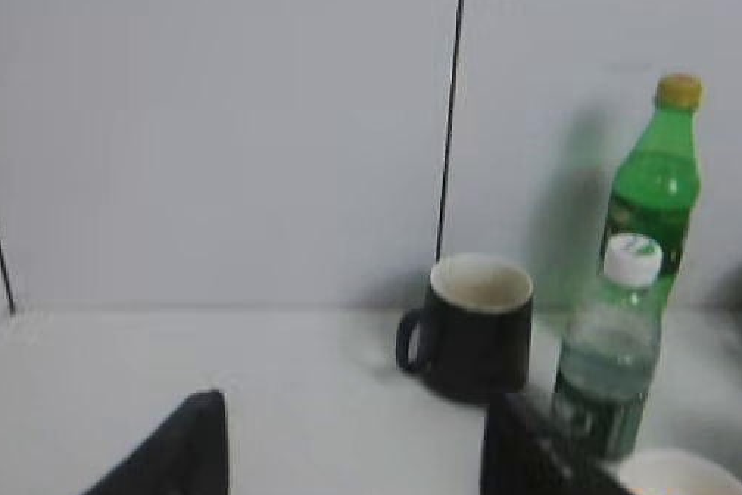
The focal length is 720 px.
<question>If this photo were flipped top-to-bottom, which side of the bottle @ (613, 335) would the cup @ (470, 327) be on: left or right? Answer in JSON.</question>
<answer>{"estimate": "left"}</answer>
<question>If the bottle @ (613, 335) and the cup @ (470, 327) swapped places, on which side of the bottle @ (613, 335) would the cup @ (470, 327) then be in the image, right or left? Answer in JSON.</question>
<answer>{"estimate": "right"}</answer>
